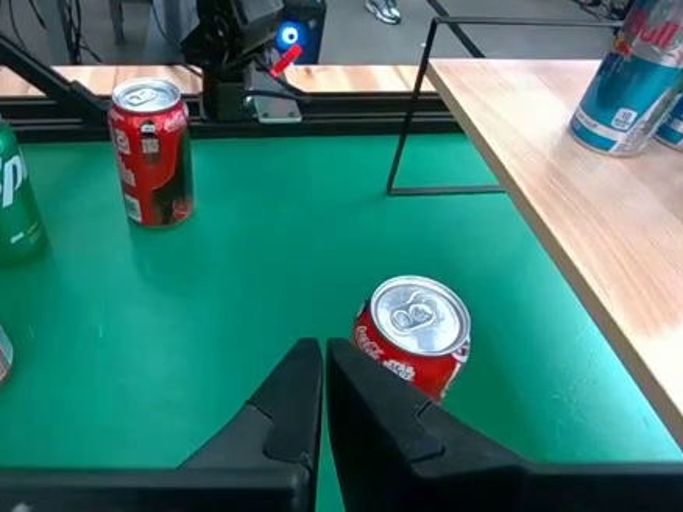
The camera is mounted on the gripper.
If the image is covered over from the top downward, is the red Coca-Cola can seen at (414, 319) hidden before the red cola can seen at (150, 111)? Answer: No
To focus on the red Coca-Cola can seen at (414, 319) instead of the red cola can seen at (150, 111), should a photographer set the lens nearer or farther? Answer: Nearer
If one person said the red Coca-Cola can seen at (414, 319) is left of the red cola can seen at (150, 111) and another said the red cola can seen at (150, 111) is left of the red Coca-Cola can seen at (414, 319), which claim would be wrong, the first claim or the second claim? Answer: The first claim
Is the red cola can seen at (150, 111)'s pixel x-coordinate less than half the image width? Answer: Yes
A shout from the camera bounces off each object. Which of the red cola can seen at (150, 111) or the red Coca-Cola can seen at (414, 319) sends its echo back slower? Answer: The red cola can
